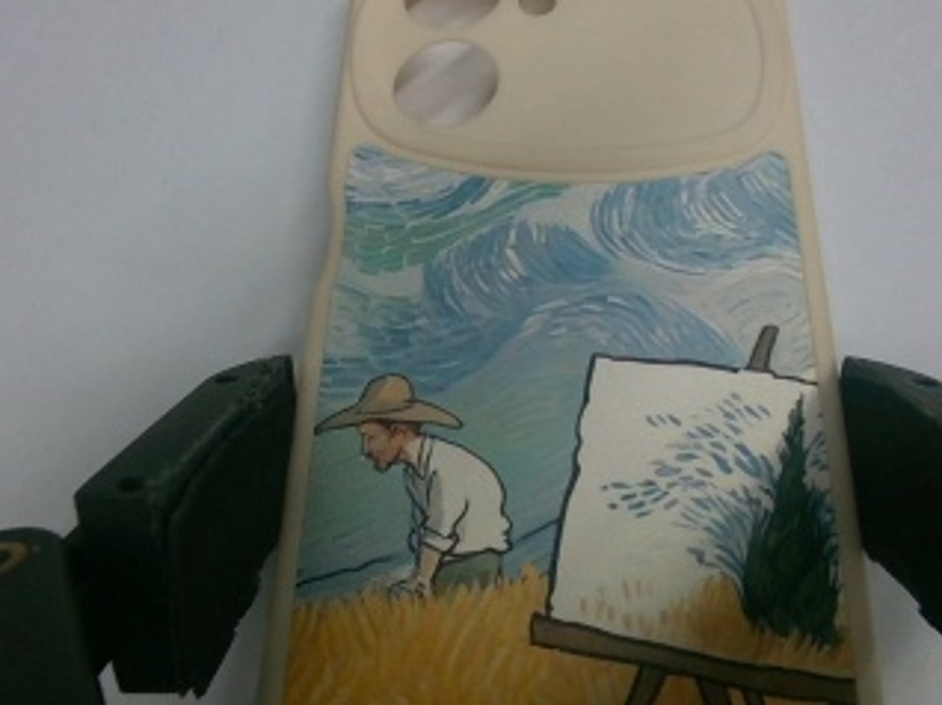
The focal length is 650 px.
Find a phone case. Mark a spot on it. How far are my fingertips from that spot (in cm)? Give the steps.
Where the fingertips would meet: pixel (561, 392), depth ≈ 11.4 cm
Phone case: pixel (570, 540), depth ≈ 8.0 cm
Forward = object depth − fingertip depth = 8.0 − 11.4 = -3.4 cm
Right of the fingertips ≈ -0.2 cm
Down from the fingertips ≈ 1.6 cm
Distance = √(forward² + right² + down²) = √((-3.4)² + (-0.2)² + 1.6²) = 3.8 cm
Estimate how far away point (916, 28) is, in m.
0.133
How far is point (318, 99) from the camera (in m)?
0.128
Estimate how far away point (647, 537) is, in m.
0.079
